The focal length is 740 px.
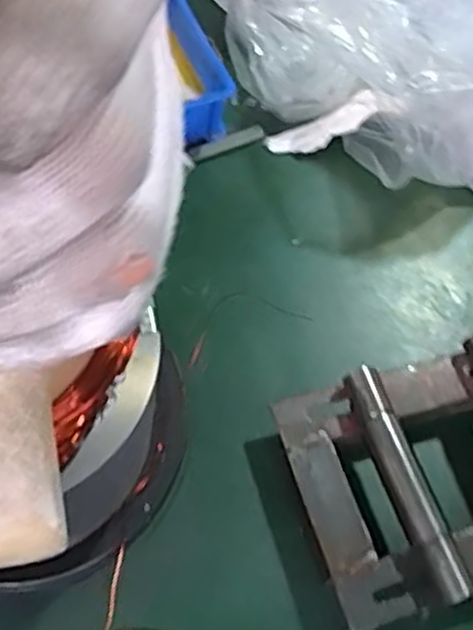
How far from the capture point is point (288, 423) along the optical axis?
0.462m

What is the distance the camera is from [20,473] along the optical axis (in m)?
0.212

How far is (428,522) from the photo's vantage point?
16.66 inches

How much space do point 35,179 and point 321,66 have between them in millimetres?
546

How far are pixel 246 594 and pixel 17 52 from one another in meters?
0.413

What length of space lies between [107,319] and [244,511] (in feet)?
1.164

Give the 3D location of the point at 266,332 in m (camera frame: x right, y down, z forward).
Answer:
(0.020, 0.011, 0.527)

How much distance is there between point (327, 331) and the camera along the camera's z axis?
53.4cm

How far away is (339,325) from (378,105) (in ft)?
0.605

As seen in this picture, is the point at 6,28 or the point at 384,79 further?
the point at 384,79

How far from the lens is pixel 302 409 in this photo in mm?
469

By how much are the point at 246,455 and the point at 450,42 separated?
339 millimetres

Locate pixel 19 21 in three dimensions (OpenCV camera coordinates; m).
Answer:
(-0.023, -0.032, 0.077)

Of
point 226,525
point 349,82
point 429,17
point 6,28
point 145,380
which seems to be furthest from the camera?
point 349,82

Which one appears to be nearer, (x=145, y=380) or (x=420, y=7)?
(x=145, y=380)

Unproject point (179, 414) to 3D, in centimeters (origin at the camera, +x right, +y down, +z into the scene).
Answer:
(-3.7, 6.3, 47.8)

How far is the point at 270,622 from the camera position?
1.438ft

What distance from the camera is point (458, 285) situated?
56.0cm

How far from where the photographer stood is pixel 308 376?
20.23 inches

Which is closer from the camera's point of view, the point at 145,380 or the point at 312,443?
the point at 145,380

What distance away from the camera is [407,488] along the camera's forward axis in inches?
17.11

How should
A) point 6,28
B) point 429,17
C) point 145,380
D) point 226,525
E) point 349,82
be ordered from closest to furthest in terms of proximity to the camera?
point 6,28 → point 145,380 → point 226,525 → point 429,17 → point 349,82

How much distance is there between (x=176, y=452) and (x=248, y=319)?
0.113 m
